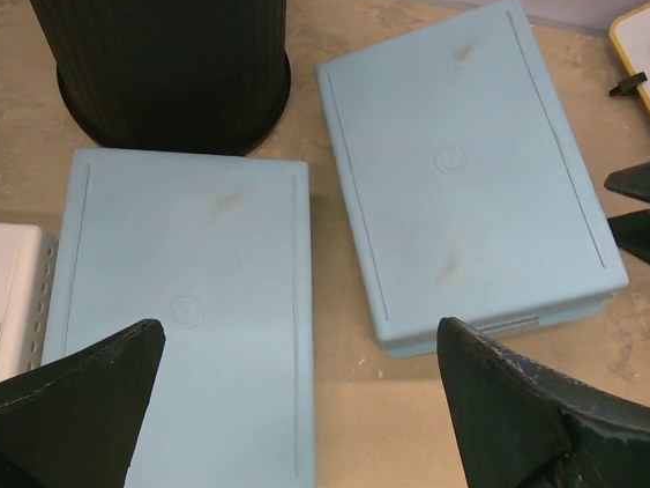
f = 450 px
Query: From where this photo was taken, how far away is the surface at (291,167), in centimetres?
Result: 39.0 cm.
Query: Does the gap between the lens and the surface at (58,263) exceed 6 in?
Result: Yes.
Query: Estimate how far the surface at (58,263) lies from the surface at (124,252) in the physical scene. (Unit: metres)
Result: 0.047 m.
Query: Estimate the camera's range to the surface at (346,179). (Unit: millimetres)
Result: 389 mm.
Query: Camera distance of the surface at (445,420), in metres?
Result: 0.424 m.
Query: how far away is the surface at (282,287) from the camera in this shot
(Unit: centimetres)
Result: 35.3 cm.
